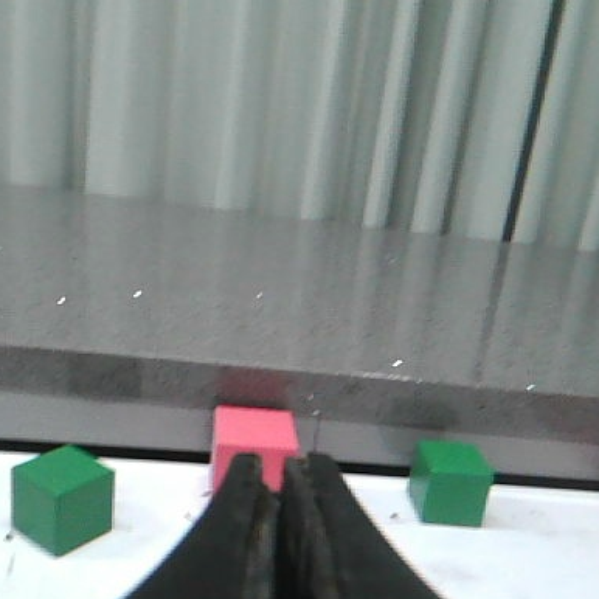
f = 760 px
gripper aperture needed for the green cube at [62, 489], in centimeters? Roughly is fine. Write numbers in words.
six centimetres
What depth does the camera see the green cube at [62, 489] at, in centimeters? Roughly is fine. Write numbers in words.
forty-eight centimetres
